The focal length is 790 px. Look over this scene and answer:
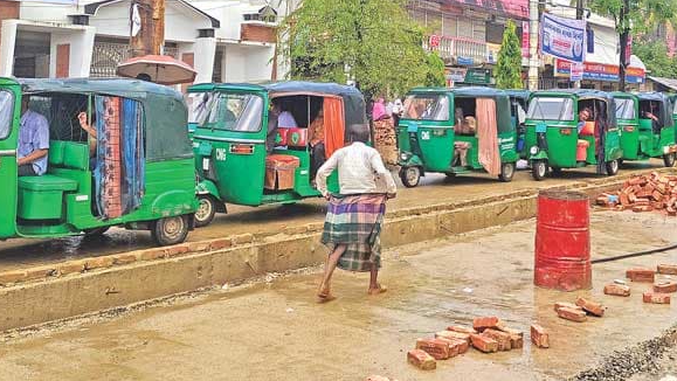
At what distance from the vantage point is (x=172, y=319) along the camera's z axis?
6.64m

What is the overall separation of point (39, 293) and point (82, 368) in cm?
137

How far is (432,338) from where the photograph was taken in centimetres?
578

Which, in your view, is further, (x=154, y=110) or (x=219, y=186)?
(x=219, y=186)

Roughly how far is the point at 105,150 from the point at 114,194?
0.45 meters

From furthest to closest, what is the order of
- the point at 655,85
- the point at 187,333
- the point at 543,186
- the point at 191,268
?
the point at 655,85 → the point at 543,186 → the point at 191,268 → the point at 187,333

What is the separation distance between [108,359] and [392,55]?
14.7 m

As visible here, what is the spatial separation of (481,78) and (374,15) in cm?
520

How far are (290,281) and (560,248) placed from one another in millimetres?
2710

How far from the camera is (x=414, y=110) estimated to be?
15.6 m

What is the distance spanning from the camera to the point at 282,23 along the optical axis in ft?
68.5

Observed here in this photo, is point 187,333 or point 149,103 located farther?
point 149,103

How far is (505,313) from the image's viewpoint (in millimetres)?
6825

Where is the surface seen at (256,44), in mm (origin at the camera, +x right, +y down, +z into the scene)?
(-2551, -4582, 24917)

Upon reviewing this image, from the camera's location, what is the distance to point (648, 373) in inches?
214

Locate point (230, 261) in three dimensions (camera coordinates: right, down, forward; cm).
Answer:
(-104, 68, 793)

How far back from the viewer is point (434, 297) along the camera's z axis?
24.4 feet

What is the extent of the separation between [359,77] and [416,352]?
14619 millimetres

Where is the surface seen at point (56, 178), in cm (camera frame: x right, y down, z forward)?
(-264, -13, 776)

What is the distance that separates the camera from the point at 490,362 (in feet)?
17.8

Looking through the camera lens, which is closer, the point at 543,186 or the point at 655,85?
the point at 543,186

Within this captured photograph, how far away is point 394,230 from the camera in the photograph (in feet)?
32.7

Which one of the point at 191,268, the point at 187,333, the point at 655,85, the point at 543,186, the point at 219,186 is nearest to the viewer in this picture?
the point at 187,333
